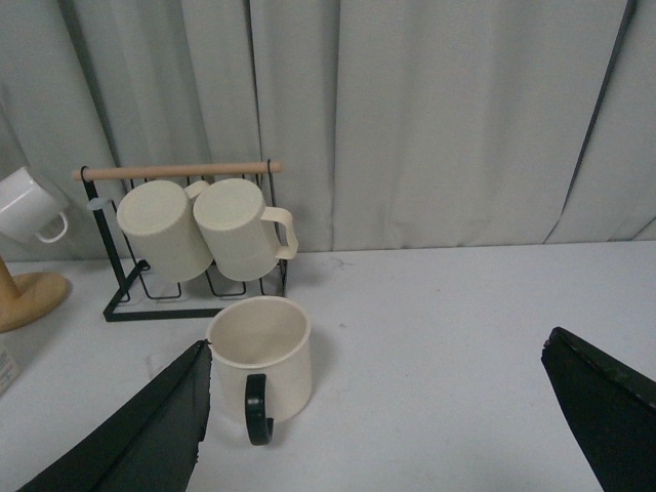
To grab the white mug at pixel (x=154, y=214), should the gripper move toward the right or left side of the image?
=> left
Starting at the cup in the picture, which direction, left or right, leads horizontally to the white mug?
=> left
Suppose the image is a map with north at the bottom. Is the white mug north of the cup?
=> no
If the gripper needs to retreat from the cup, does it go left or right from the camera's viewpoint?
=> right
